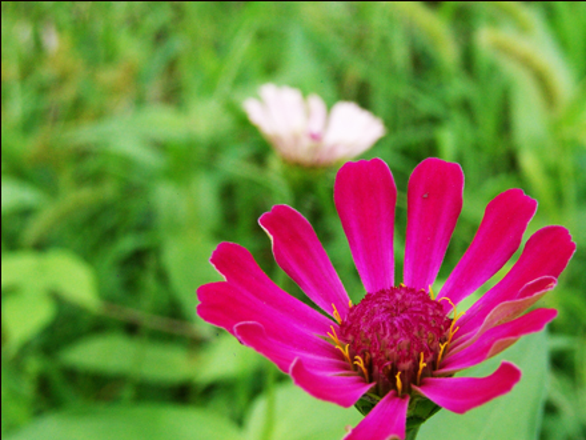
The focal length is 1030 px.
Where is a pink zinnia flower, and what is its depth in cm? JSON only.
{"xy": [390, 316], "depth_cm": 16.4}
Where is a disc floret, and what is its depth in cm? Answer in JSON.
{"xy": [394, 338], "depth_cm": 16.2}
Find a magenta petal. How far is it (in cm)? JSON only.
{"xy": [253, 310], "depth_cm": 15.8}
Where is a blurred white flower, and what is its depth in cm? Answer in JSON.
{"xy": [312, 126], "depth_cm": 28.5}
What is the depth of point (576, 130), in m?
0.318
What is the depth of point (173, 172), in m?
0.338
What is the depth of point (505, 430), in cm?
20.1
